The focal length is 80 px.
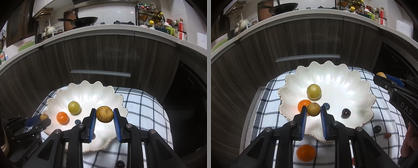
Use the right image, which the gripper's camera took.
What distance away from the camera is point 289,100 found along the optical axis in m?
0.227

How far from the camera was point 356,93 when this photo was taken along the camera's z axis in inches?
9.83

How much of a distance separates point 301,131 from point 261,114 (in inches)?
9.24

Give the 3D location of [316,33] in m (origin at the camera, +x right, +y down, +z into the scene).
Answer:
(0.020, -0.403, 0.485)

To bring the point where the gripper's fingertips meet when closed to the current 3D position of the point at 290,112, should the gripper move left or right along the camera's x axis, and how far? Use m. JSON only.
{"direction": "left", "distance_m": 0.060}

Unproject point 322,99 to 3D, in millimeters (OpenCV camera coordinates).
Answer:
(30, 37, 261)

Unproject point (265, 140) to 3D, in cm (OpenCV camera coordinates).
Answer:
(-4.0, 4.3, 4.7)

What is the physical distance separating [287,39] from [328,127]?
64.4 cm

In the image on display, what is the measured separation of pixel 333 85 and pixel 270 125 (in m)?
0.267

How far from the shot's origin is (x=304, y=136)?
0.186m

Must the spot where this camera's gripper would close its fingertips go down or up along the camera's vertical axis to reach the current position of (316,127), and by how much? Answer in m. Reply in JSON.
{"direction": "down", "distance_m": 0.069}

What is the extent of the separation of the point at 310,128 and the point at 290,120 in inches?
2.30

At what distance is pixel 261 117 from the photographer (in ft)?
0.702

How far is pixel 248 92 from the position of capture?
0.682 meters

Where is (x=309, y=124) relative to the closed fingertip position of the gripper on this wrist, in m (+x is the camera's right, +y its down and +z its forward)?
(-0.010, 0.064, 0.068)

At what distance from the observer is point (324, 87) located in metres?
0.296

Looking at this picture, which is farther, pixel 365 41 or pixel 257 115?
pixel 365 41

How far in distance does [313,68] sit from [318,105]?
8.60 inches

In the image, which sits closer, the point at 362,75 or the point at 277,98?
the point at 277,98

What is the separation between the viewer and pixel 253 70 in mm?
701

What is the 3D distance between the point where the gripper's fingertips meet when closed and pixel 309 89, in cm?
11.4

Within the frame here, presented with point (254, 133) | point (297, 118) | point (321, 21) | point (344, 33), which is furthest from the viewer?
point (344, 33)

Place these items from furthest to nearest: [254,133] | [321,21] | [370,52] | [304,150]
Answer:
[370,52] → [321,21] → [254,133] → [304,150]

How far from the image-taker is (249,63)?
622 millimetres

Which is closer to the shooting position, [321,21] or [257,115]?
[257,115]

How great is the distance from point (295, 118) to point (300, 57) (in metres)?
0.628

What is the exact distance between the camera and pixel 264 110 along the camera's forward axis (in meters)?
0.234
